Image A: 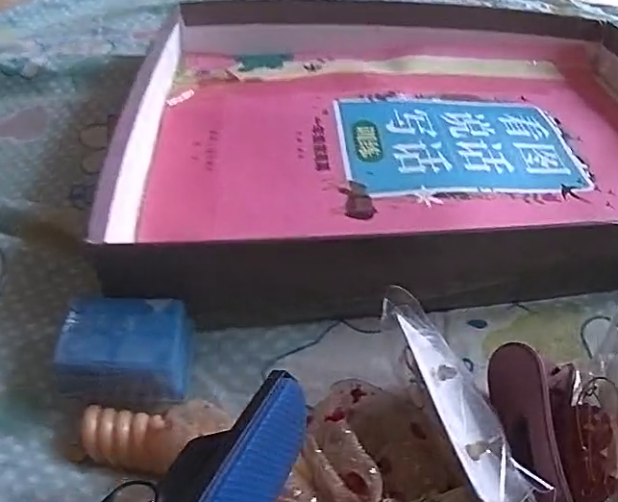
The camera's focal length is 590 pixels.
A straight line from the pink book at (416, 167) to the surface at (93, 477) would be 19.4 centimeters long.
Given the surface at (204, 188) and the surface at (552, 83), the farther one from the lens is the surface at (552, 83).
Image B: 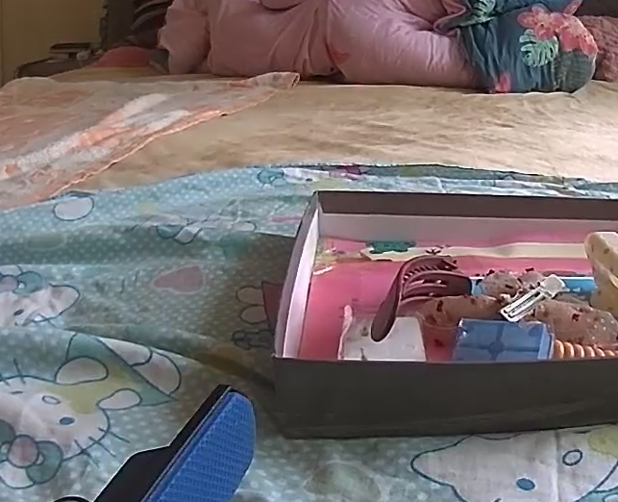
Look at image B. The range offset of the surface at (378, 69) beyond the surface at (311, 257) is 89.7 centimeters.
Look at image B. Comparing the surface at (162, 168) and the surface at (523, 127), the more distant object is the surface at (523, 127).
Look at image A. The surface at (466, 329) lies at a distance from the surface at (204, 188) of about 13.2 centimeters.
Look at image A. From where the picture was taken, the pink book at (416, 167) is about 27.4 centimeters away.
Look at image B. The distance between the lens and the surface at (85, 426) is 24.7 centimeters.
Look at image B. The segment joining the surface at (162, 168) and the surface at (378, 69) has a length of 78.2 centimeters.
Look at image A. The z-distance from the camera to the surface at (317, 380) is 18.9 centimeters.
